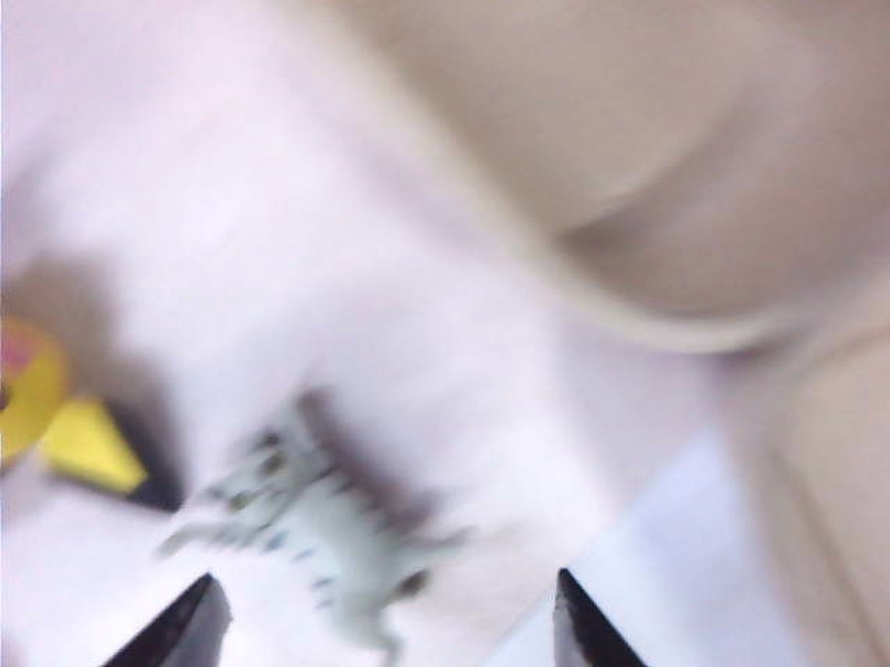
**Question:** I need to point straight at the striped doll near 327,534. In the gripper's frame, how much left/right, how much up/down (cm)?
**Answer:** 2.2 centimeters to the left, 4.0 centimeters down

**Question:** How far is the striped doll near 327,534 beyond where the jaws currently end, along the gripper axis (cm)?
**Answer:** 4.2 centimeters

